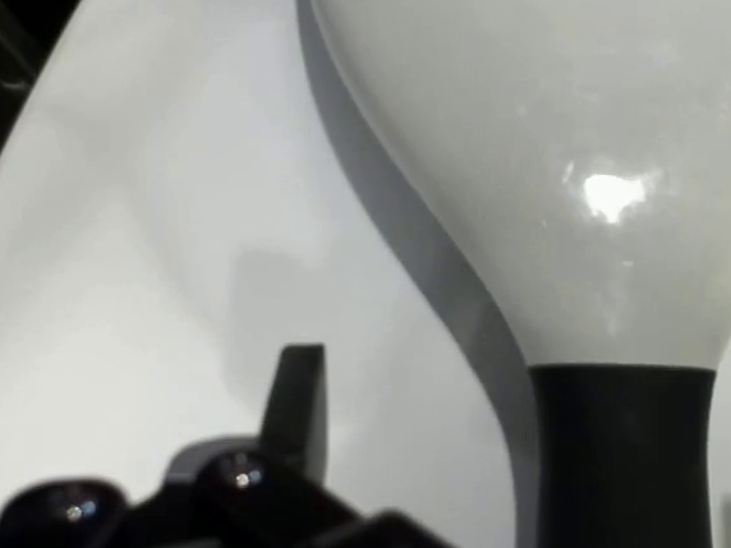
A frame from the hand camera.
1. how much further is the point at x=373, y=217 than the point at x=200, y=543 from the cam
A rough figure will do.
11cm
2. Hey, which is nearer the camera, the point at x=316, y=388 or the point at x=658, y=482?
the point at x=316, y=388
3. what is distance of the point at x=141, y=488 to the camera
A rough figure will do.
21cm
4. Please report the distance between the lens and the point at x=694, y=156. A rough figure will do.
19cm
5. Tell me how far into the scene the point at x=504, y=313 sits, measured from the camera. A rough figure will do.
19cm
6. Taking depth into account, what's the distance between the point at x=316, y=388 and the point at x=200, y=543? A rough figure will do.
3cm
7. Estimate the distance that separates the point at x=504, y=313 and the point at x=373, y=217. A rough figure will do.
4cm
